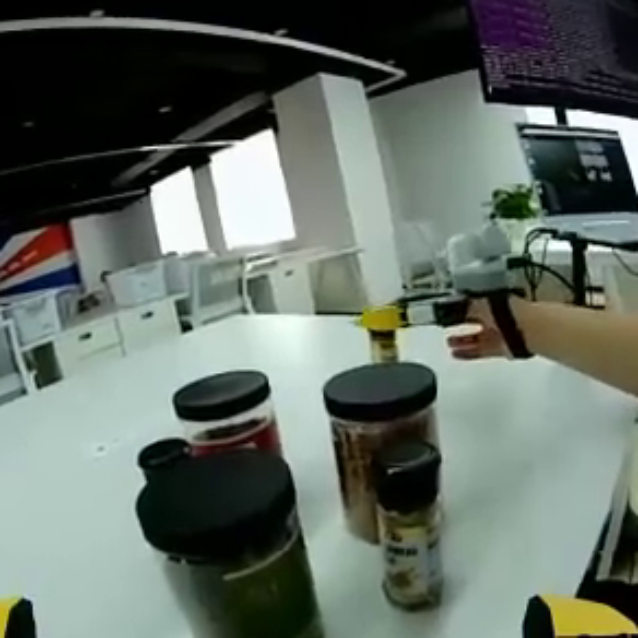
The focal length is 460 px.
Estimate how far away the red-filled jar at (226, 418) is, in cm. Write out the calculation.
Physical span ≈ 7.3 cm
Opposite edges: (184, 427), (272, 410)
Span in pixels = √((272 − 184)² + (427 − 410)²) = 90 px
Depth = focal length × physical span ÷ span in pixels = 460 × 7.3 ÷ 90 = 37.3 cm
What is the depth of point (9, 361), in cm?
213.7
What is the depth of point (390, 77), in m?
4.262
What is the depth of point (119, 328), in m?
2.540
